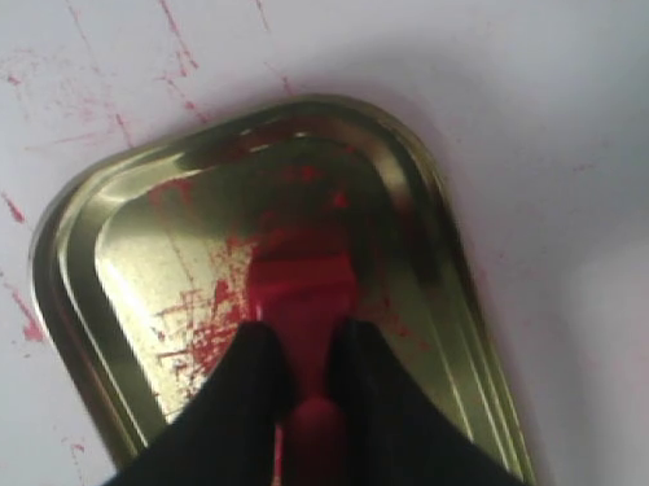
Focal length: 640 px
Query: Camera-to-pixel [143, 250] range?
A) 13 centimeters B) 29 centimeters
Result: A) 13 centimeters
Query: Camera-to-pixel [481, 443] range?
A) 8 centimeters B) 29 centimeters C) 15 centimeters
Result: C) 15 centimeters
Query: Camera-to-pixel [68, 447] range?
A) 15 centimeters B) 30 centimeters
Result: A) 15 centimeters
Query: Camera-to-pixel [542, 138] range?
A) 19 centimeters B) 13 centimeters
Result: B) 13 centimeters
